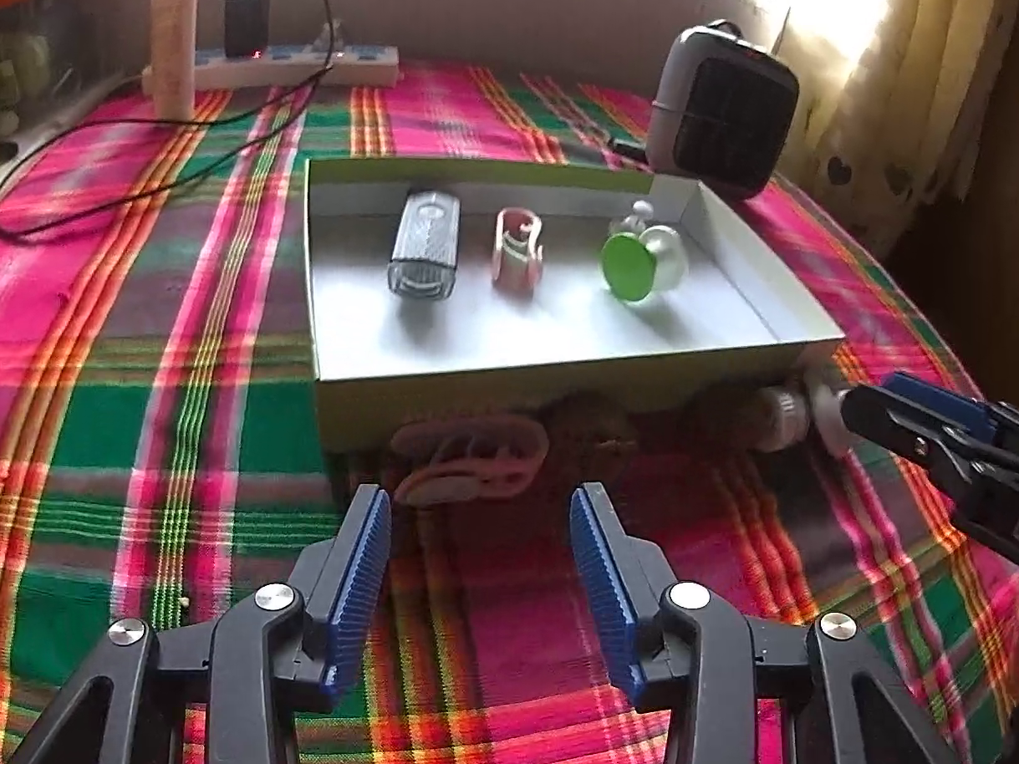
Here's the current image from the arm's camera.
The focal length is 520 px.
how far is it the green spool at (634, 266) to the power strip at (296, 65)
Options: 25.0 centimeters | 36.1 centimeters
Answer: 36.1 centimeters
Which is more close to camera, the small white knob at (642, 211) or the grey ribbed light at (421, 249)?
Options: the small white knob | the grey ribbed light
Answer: the grey ribbed light
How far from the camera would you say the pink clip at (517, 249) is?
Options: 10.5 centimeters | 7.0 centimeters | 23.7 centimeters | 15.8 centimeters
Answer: 23.7 centimeters
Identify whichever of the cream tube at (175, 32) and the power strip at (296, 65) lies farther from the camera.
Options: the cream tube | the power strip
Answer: the power strip
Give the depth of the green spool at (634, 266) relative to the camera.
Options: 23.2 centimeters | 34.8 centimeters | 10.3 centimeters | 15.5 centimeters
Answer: 23.2 centimeters
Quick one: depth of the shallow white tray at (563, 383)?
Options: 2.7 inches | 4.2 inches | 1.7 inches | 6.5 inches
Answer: 6.5 inches
